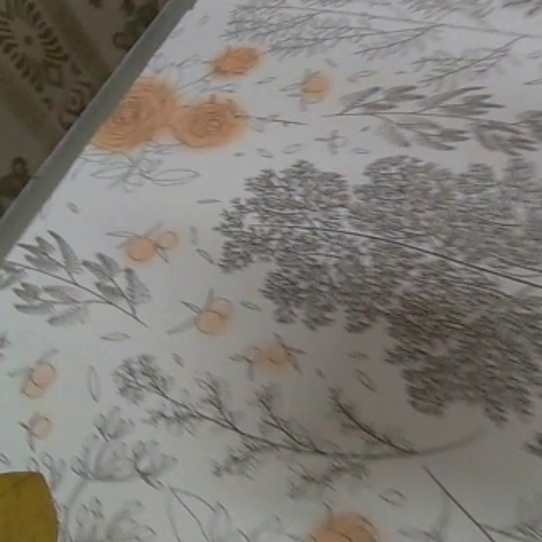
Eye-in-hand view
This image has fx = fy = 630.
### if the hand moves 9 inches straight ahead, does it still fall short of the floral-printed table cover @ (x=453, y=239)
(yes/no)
no

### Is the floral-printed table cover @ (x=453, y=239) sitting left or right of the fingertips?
Looks like right.

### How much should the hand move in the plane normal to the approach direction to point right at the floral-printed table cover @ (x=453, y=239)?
Move the gripper 1.4 inches right and 0.8 inches down.

